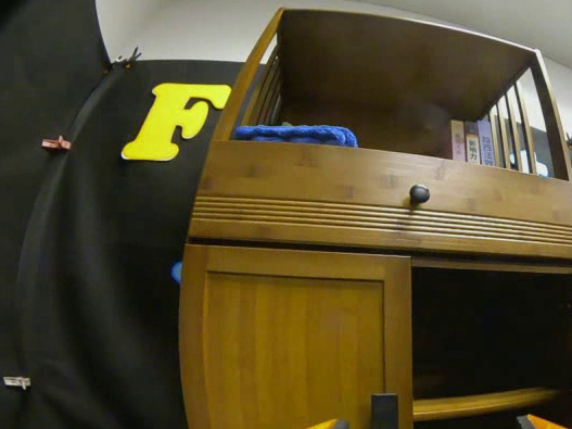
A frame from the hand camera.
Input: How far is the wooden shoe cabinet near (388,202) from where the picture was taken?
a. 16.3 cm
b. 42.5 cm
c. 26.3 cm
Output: b
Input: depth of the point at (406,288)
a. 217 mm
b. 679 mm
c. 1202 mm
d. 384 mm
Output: d
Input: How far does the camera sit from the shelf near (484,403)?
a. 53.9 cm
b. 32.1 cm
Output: b
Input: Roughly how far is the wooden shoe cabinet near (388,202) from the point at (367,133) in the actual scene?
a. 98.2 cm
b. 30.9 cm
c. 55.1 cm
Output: c
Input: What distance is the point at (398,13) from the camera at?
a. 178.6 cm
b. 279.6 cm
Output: a
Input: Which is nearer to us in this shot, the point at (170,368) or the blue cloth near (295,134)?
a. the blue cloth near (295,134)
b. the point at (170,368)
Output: a
